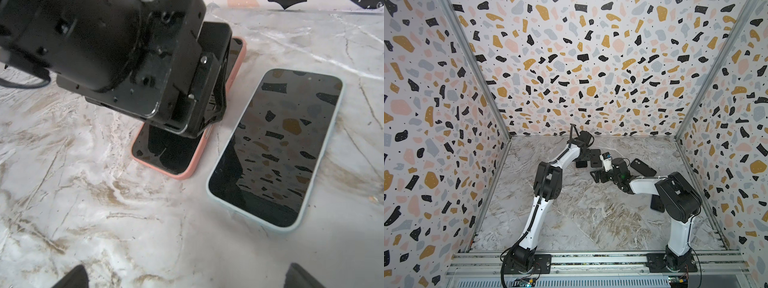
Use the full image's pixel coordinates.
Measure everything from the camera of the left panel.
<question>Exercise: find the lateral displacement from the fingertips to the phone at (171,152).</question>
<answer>left by 1.4 cm</answer>
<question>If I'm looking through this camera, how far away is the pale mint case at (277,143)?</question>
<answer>17.0 cm</answer>
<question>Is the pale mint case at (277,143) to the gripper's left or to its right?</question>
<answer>right</answer>
